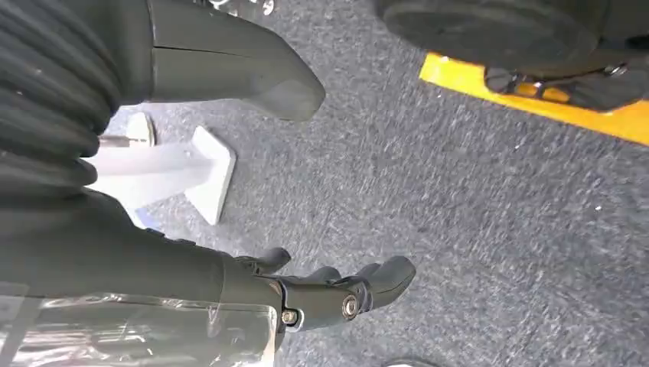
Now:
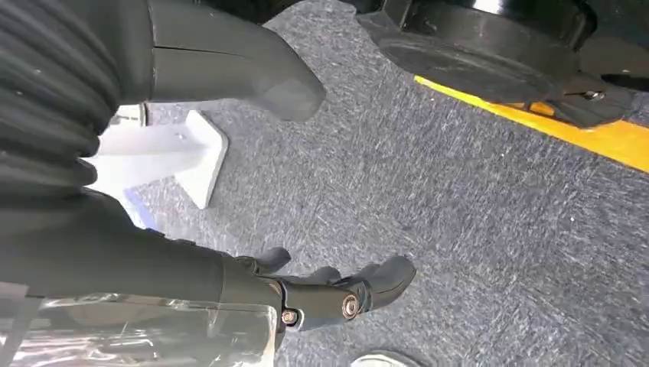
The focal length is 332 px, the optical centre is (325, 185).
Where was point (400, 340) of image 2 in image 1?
[423, 348]
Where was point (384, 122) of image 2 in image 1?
[391, 124]
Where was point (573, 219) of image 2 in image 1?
[599, 208]
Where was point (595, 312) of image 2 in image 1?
[632, 306]
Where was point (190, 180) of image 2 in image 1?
[199, 196]
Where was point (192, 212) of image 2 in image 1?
[203, 229]
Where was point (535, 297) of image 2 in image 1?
[565, 294]
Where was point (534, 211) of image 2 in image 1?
[556, 202]
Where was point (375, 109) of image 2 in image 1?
[381, 111]
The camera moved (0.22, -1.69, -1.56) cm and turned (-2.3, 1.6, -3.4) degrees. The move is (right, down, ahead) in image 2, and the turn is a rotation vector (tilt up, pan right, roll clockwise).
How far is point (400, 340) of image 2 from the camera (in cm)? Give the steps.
In image 1: (423, 348)
Lens distortion: small
Without the rotation = (423, 348) rotated by (2.3, -1.6, 3.4) degrees = (402, 336)
Disparity in y = 336 - 340 = -4 px, too small to triangulate
Depth ≈ 82.4 cm
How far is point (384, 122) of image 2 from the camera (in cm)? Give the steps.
In image 1: (391, 124)
Lens distortion: small
Without the rotation = (391, 124) rotated by (2.3, -1.6, 3.4) degrees = (386, 114)
Disparity in y = 114 - 122 = -8 px, too small to triangulate
Depth ≈ 80.8 cm
